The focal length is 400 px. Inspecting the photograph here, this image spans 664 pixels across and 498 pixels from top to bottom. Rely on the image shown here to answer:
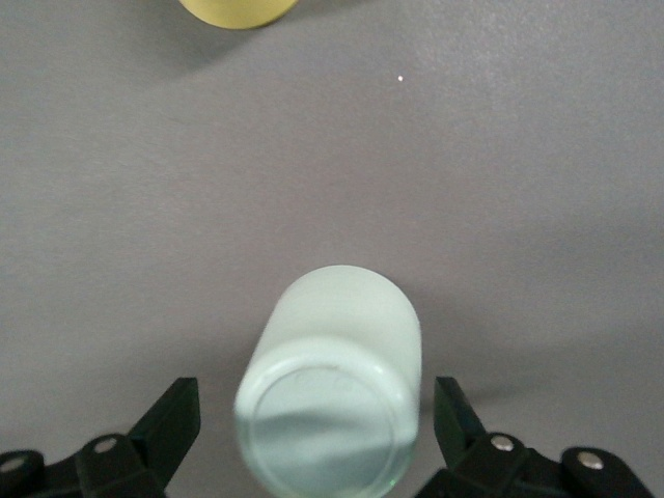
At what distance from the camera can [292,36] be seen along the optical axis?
7.39 inches

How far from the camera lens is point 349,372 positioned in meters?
0.118

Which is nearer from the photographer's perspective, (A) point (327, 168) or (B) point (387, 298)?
(B) point (387, 298)

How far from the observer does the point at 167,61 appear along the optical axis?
193mm

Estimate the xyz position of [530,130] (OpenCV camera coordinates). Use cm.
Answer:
(9.1, -5.6, 18.5)

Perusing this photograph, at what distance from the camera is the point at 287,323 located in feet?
0.495

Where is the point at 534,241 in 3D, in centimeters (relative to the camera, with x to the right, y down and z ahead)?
(9.5, -0.4, 19.0)

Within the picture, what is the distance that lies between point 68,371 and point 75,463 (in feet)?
0.449

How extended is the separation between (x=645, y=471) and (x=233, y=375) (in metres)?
0.212

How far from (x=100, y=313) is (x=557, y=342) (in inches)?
9.19

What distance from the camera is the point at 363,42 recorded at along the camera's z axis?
0.186m

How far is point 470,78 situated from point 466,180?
0.046 meters

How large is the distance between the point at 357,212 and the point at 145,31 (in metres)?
0.135

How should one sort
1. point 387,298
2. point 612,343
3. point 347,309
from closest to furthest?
1. point 347,309
2. point 387,298
3. point 612,343

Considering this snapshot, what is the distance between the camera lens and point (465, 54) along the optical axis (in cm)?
18.3

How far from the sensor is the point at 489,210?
7.48 inches

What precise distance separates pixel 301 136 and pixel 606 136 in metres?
0.141

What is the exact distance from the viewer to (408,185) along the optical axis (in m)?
0.192

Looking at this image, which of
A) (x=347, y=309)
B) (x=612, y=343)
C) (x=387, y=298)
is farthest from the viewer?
(x=612, y=343)

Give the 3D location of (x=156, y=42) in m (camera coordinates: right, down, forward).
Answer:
(-0.086, -0.101, 0.193)

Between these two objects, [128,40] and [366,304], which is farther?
[128,40]

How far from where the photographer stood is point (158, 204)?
0.661 ft
